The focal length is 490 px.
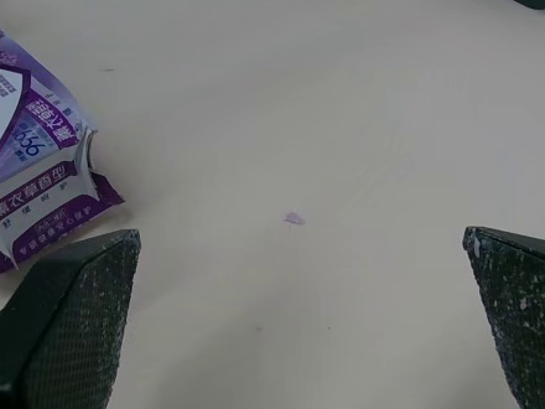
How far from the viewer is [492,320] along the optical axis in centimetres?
9.6

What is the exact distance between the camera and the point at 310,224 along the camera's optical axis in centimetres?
17.9

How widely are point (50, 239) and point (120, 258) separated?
82 mm

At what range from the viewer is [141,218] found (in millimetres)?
177

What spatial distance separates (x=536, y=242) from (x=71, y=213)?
13.9 centimetres

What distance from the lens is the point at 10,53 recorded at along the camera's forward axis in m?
0.18

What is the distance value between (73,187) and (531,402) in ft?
0.46

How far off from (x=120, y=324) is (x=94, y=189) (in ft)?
0.29

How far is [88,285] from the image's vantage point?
0.243ft

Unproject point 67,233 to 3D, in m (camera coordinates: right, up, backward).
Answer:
(-0.072, -0.010, -0.166)

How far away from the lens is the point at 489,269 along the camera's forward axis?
0.315 feet

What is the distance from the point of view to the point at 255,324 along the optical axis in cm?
14.8

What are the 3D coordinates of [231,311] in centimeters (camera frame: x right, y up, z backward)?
(-1.3, -3.3, -15.1)

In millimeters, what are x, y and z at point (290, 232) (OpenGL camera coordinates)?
(6, -10, -176)

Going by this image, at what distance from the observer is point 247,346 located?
142 mm

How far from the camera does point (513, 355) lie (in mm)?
87
